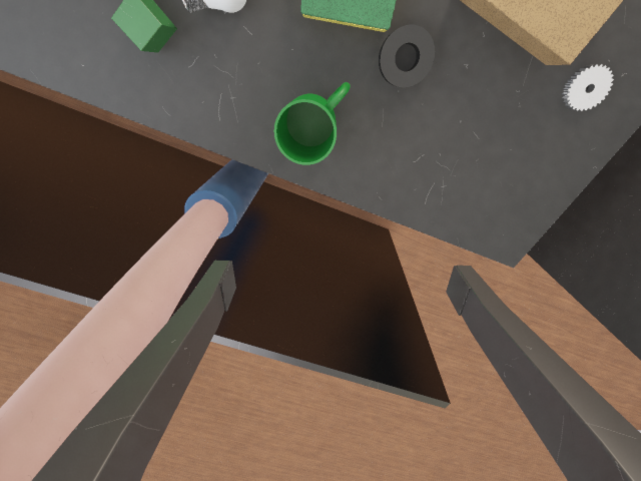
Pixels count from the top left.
how far in front of the tool tip is the cube @ (144, 24), along the approach
[inches] 13.5
Is the tool tip left of the cube @ (144, 24)? nope
How much left-right adjustment before the fingers are lined up with the mug? [inches] Positive means right. -1.1
What would it take, sideways and vertically, for the arm to point at the surface at (184, 109)? [inches] Positive means right and up. [-8.4, 0.7]
